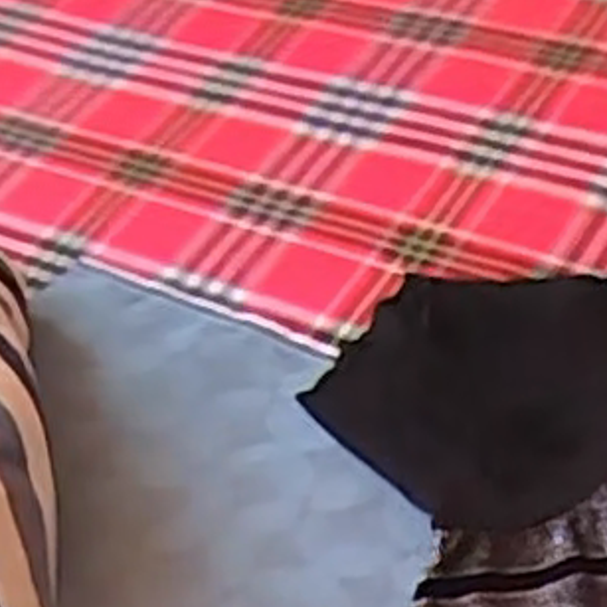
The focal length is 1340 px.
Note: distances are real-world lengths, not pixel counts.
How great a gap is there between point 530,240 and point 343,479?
0.221 m

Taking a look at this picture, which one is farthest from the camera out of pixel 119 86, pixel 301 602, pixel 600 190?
pixel 119 86

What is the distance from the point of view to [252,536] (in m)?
0.707

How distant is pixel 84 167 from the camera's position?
0.970 metres

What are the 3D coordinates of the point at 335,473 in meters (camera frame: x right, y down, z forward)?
(0.017, 0.092, 0.722)

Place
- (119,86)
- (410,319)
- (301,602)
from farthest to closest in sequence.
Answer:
(119,86), (410,319), (301,602)

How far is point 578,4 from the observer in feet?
3.441

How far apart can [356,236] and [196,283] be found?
0.108m

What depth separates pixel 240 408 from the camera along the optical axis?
783 millimetres

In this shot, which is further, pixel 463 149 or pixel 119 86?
pixel 119 86

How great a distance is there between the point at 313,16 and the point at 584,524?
0.546 m

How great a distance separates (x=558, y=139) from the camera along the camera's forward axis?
915 mm

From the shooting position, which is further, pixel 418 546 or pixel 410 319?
pixel 410 319

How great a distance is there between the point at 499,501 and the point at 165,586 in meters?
0.179

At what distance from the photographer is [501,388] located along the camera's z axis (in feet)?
2.466

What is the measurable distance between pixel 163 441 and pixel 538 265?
0.823 feet

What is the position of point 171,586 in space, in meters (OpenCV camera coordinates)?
(-0.069, 0.147, 0.692)

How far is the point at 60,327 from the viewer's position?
2.765 ft

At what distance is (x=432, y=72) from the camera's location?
1.007m

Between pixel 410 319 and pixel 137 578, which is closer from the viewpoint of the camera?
pixel 137 578

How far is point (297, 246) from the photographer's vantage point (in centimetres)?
87.6

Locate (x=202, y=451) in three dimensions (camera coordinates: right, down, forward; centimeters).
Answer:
(-5.7, 8.5, 76.5)

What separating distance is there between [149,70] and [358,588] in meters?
0.523
